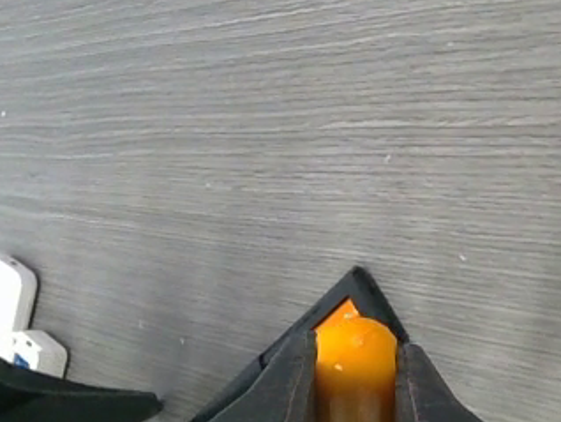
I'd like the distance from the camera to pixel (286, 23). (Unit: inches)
~12.7 inches.
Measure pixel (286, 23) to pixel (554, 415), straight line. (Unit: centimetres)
~20.6 centimetres.
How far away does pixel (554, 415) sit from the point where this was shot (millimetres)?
~216 millimetres.
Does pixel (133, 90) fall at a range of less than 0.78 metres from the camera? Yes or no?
Yes.
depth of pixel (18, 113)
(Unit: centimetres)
~48.3 centimetres.
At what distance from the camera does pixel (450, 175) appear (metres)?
~0.255 metres.
